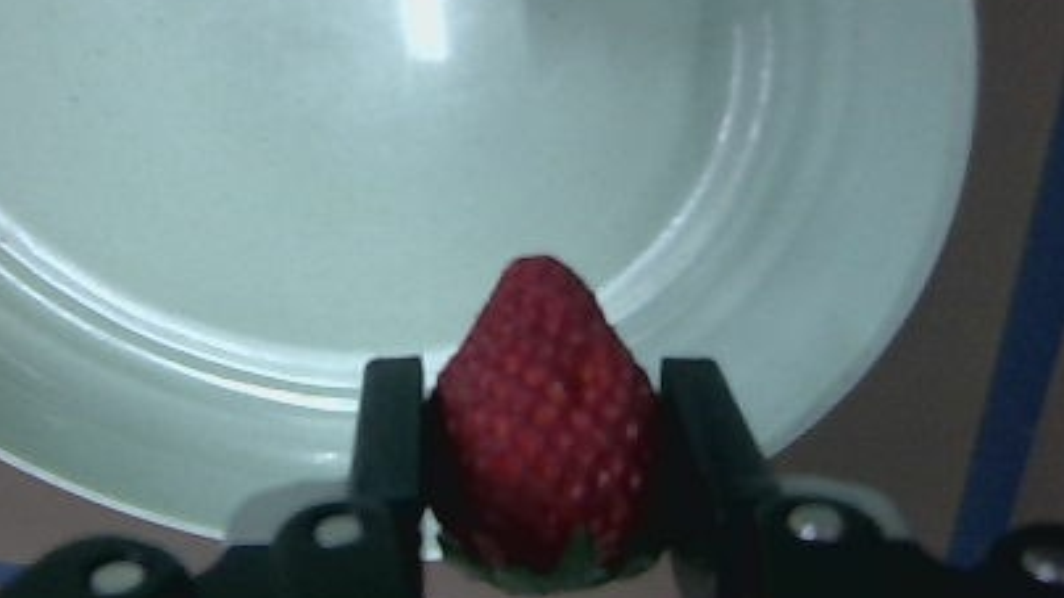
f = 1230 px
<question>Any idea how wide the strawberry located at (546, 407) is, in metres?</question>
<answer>0.025 metres</answer>
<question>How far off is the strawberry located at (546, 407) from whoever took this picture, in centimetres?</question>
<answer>13.4 centimetres</answer>
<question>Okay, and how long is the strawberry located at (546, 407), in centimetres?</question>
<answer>3.8 centimetres</answer>
